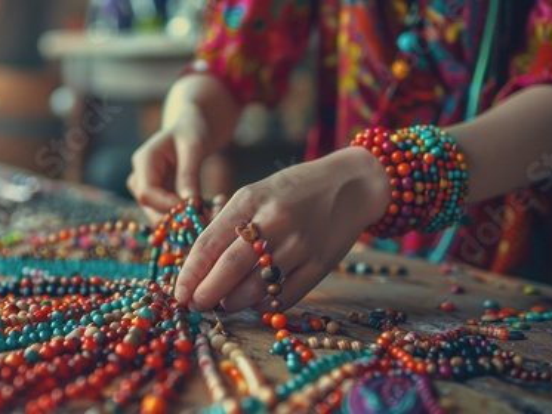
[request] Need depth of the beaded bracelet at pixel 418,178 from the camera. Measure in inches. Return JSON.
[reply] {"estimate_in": 33}
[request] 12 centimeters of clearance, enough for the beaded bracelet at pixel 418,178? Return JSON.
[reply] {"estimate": true}
